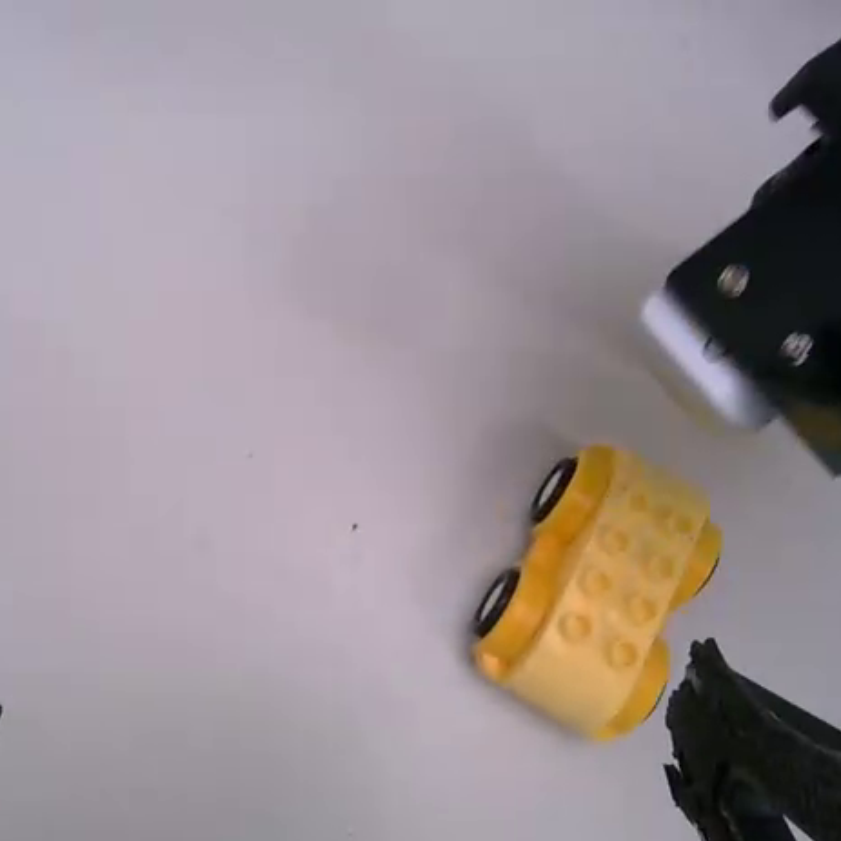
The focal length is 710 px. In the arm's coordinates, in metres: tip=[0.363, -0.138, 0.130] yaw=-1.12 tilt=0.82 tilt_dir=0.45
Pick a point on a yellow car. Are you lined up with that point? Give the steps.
Yellow car: at (627, 544)
Going straight down, the gripper lands at: (323, 710)
Offset right in the image ≈ 0.100 m
Offset up in the image ≈ 0.050 m
Image right, in the arm's axes = (cos(yaw), sin(yaw)) = (cos(-1.12), sin(-1.12)) = (0.436, -0.900)
Image up, in the arm's axes = (-sin(yaw), cos(yaw)) = (0.900, 0.436)
Move = offset right × image right + offset up × image up = 0.100 × (0.436, -0.900) + 0.050 × (0.900, 0.436) = (0.089, -0.068) m
Target = tip + move = (0.363, -0.138) + (0.089, -0.068) = (0.452, -0.206) m
Length of the move = √(0.089² + (-0.068)²) = 0.112 m
Lined up (within 0.02 m)? 0.112 ≥ 0.02, so no
